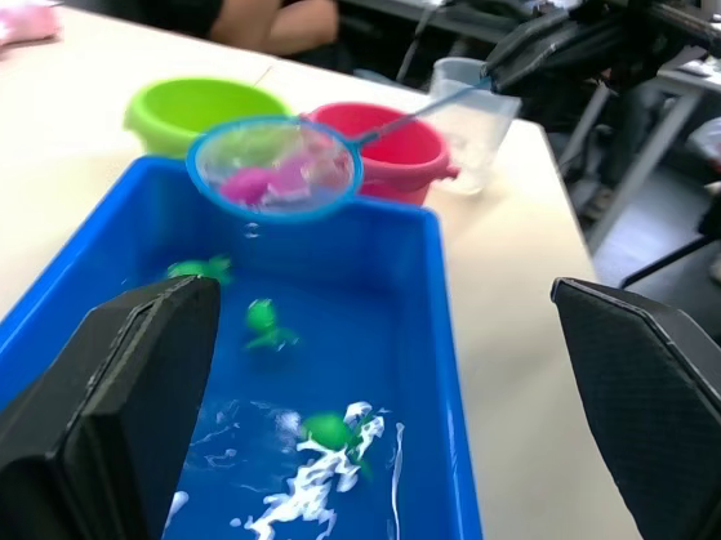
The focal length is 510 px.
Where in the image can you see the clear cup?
(474,99)

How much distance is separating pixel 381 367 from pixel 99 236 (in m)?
0.165

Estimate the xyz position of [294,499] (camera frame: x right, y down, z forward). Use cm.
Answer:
(-3.0, 10.3, 22.8)

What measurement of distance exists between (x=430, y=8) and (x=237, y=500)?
0.938 m

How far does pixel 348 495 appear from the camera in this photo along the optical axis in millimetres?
233

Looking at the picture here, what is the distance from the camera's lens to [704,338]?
0.066 metres

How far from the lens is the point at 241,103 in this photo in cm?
42.6

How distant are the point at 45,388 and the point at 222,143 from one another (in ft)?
0.692

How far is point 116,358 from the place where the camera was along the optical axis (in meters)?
0.062

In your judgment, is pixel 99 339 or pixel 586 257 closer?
pixel 99 339

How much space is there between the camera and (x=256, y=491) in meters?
0.228

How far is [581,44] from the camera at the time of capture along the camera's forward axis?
0.240 metres

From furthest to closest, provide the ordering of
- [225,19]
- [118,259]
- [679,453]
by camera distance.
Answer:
1. [225,19]
2. [118,259]
3. [679,453]

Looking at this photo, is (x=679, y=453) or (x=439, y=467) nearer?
(x=679, y=453)

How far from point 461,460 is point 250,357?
0.137 m

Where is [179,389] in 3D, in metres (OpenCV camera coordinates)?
(-0.027, 0.018, 0.076)

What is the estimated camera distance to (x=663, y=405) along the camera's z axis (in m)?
0.064

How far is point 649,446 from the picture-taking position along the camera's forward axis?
0.222ft
